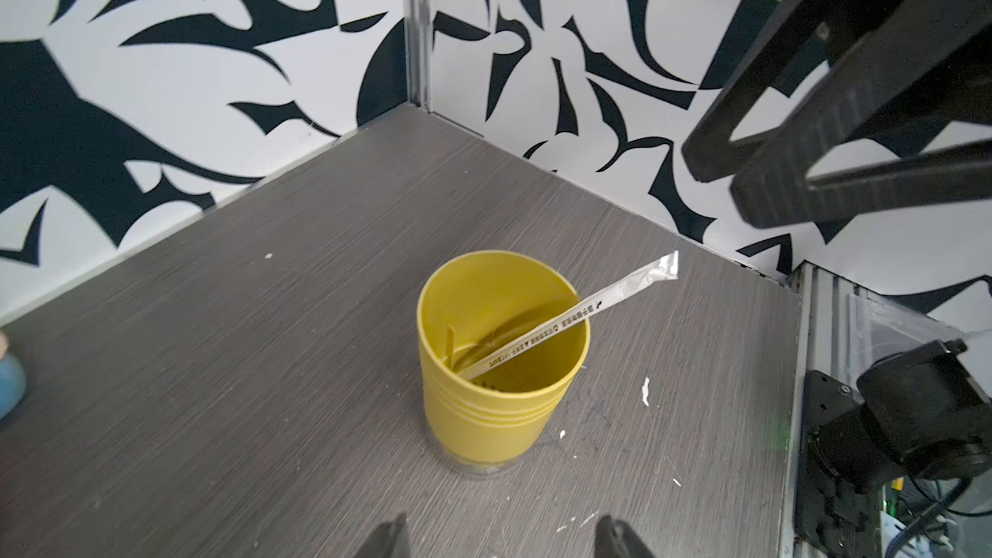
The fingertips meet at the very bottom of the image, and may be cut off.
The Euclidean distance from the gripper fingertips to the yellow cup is 9 in.
